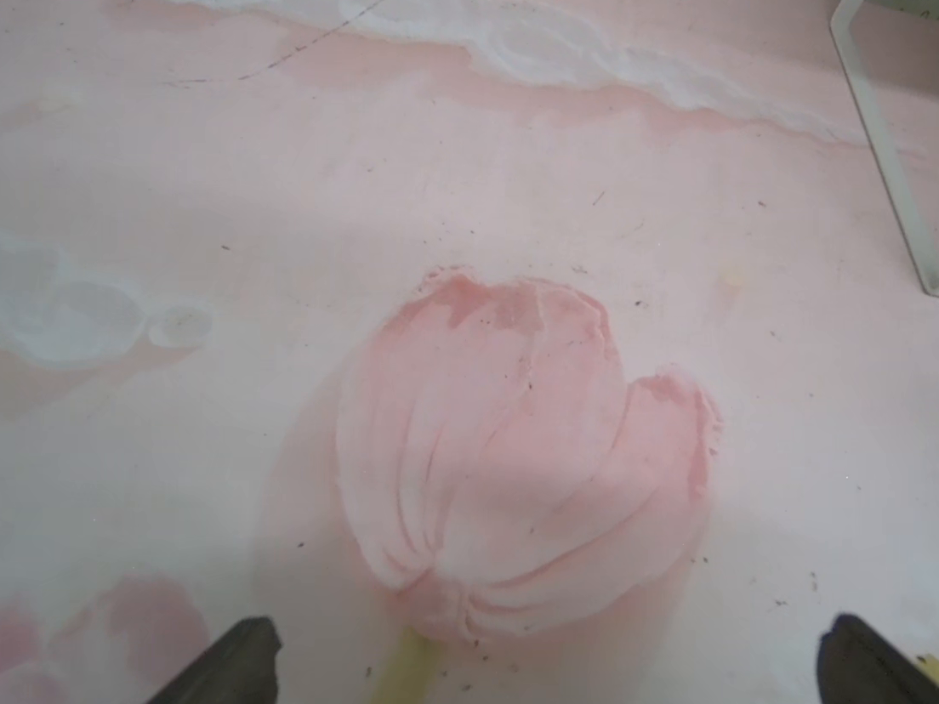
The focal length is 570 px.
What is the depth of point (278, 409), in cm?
15.5
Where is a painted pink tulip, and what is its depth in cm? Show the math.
Pixel: (503, 463)
Edge pixels: (367, 342), (644, 583)
Span in the image = sqrt((644 - 367)^2 + (583 - 342)^2) = 367 px
Real span ≈ 10.0 cm
Distance = focal length * real span / span in the image = 570 * 10.0 / 367 = 15.5 cm
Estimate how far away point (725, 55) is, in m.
0.306
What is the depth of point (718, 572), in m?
0.151
